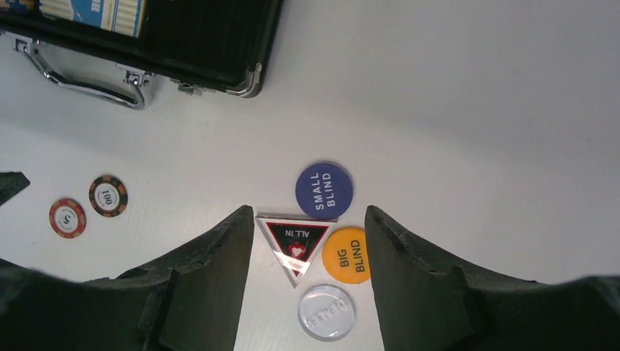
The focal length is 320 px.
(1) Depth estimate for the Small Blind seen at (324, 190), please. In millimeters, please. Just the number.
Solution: 260
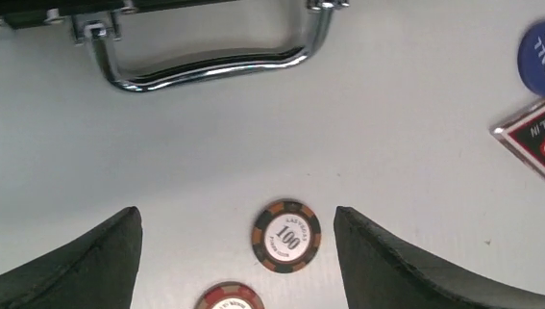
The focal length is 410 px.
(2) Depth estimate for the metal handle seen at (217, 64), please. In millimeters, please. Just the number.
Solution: 200
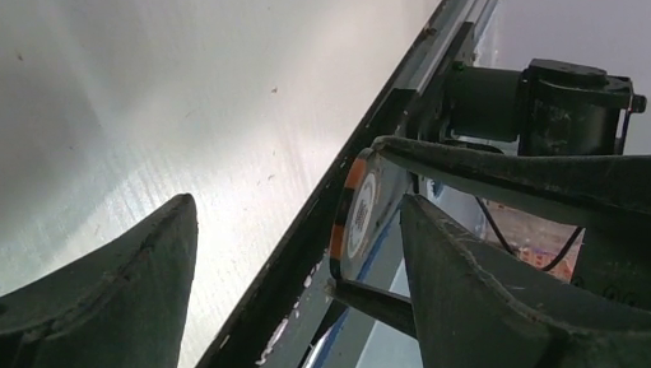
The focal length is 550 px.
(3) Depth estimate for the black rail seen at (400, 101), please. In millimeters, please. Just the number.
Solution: 395
